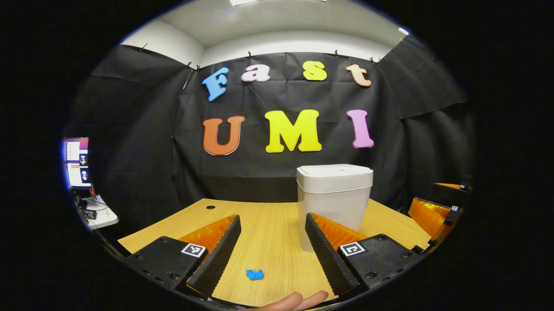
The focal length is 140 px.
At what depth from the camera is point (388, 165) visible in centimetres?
70.7

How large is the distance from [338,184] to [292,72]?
3.442 ft

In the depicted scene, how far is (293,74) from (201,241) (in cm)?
117.7

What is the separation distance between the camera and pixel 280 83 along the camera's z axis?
0.901 metres

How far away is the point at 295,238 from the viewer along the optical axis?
0.404 meters

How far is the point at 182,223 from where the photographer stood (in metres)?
0.430

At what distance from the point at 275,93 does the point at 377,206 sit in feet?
3.396

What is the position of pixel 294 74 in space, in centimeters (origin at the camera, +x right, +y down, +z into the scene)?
(14.9, -74.8, 89.4)

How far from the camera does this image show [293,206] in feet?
2.308

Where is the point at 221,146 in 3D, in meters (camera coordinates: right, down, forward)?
(-0.364, -0.095, 0.878)

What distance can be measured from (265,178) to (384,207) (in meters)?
0.712

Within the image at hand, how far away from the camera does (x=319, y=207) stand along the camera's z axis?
29.4 cm

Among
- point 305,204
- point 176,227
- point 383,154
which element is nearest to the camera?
point 305,204

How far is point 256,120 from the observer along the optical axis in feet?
2.938

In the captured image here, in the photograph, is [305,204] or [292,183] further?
[292,183]

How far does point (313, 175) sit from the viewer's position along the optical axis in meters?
0.302

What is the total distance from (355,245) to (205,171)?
3.102 ft

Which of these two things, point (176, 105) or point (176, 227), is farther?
point (176, 105)

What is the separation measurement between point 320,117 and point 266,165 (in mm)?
506

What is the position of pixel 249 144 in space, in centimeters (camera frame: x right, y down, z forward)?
(-16.5, -10.1, 87.7)

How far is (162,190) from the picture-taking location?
0.692m

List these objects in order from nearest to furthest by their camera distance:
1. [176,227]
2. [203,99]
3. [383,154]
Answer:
[176,227]
[383,154]
[203,99]

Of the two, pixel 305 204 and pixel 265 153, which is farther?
pixel 265 153
